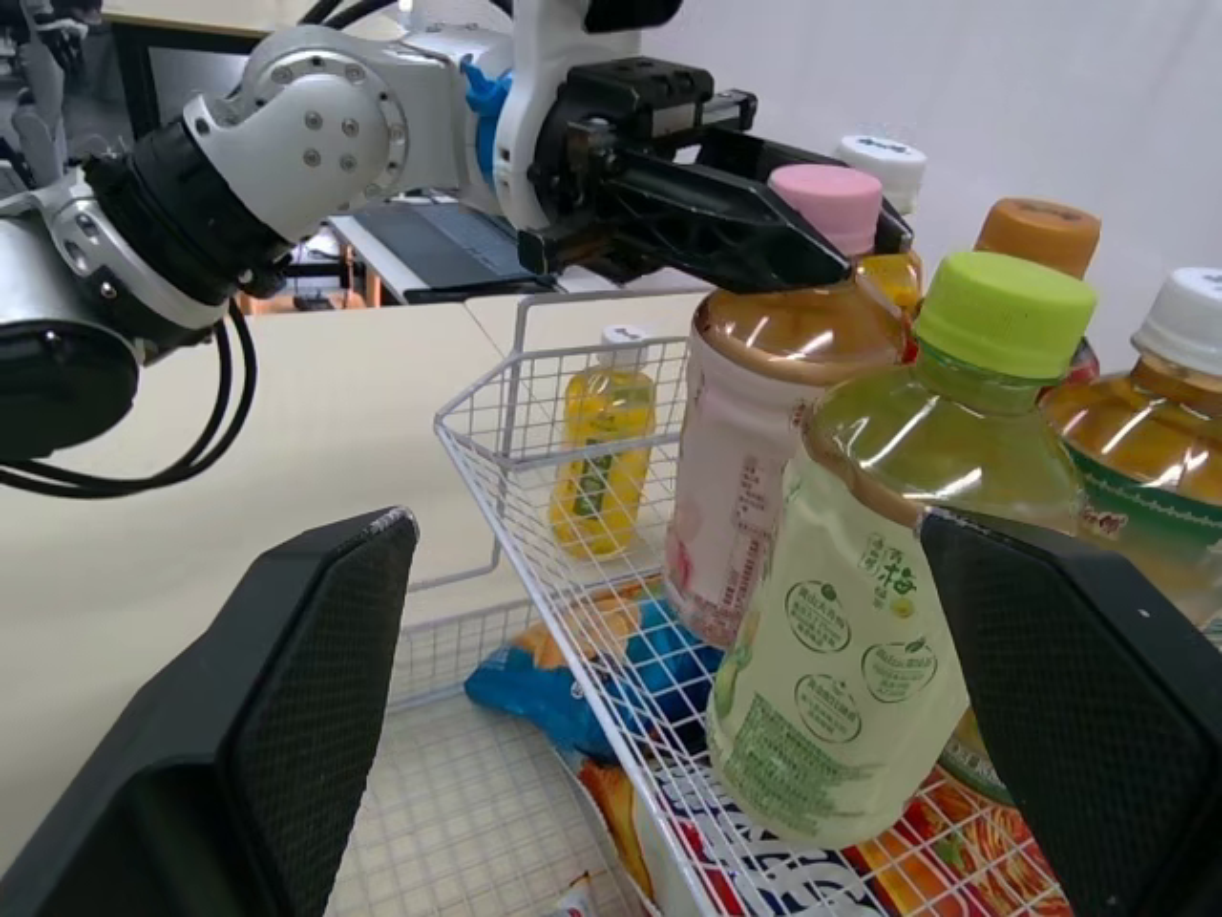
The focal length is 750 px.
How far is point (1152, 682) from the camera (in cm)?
6.1
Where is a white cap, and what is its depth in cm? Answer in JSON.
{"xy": [898, 163], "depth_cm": 23.5}
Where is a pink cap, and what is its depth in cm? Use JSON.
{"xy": [837, 199], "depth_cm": 18.6}
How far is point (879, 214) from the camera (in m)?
0.214
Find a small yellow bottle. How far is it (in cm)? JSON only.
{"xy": [608, 396], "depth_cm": 43.8}
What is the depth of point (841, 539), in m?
0.156
